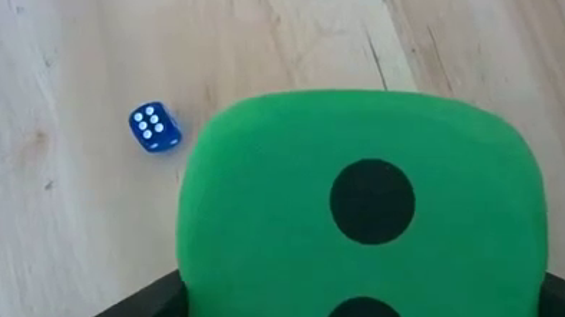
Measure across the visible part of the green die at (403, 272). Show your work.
Real size ≈ 7.1 cm
Endpoints: (181, 272), (544, 272)
Size in pixels = 544 − 181 = 363 px
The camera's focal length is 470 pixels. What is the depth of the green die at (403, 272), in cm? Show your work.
Distance = focal length × real size ÷ size in pixels = 470 × 7.1 ÷ 363 = 9.2 cm
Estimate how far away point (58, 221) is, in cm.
17.1
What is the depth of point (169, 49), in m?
0.180
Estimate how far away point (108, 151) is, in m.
0.174
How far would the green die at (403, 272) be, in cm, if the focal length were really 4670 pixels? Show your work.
Distance = focal length × real size ÷ size in pixels = 4670 × 7.1 ÷ 363 = 91.3 cm
